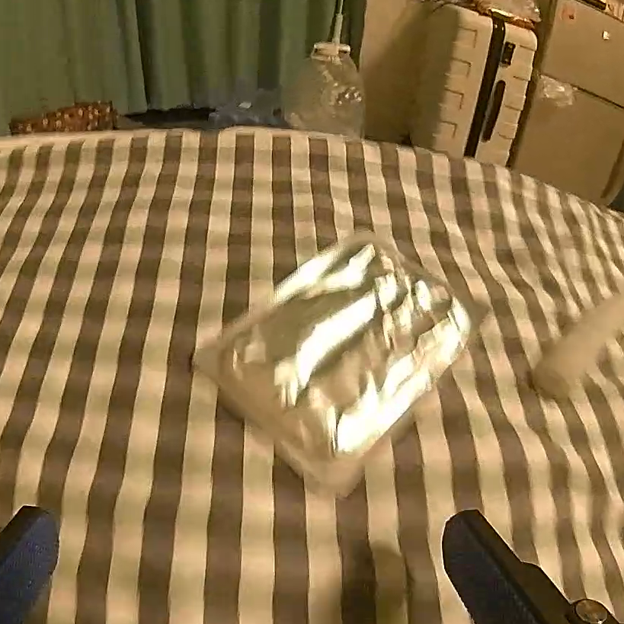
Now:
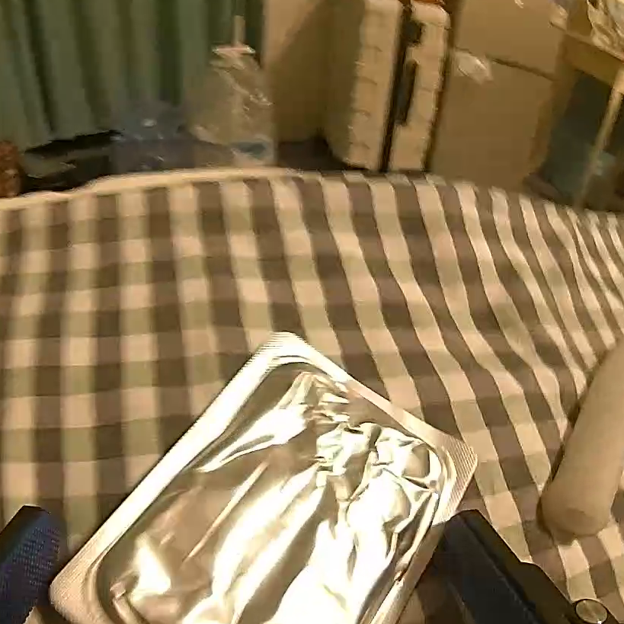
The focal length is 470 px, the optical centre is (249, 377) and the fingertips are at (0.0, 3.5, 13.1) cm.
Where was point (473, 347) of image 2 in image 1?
[492, 269]
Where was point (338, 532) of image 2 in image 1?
[381, 335]
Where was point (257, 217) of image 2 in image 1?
[351, 163]
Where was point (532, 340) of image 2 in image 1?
[538, 276]
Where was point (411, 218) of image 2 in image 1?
[458, 181]
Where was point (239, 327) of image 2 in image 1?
[332, 225]
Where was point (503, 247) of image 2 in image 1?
[527, 213]
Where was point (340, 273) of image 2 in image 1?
[404, 207]
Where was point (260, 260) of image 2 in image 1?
[350, 190]
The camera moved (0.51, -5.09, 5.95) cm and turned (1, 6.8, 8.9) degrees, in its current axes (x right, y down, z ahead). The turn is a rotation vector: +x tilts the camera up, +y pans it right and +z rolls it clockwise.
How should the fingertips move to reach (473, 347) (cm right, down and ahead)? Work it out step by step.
In image 1: (492, 269)
Lens distortion: too large to triangulate
Depth: about 14.1 cm
Right of the camera: about 7.3 cm
Down from the camera: about -1.0 cm
From the fingertips = (right, down, depth) - fingertips = (7.3, -1.0, 14.1) - (0.0, 3.5, 13.1) = (7.3, -4.5, 1.0) cm
Between the fingers? no
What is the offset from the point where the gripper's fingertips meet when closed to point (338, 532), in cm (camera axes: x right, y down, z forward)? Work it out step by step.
In image 1: (381, 335)
Lens distortion: small
Without the rotation = (381, 335) rotated by (-1, -6.8, -8.9) degrees = (315, 329)
Parallax in y = 329 - 532 = -203 px
Pixels from centre = 329 - 377 = -48 px
Depth = (focal length * move down - pixels from centre * move ahead) / parallax = (470 * (-5.09) - (-48) * 5.95) / (-203) = (-2392.3 - (-285.6)) / (-203) = -2106.7 / (-203) = 10.4 cm
Right of the camera: about 2.0 cm
Down from the camera: about 3.6 cm
From the fingertips = (right, down, depth) - fingertips = (2.0, 3.6, 10.4) - (0.0, 3.5, 13.1) = (2.0, 0.1, -2.7) cm
Between the fingers? maybe
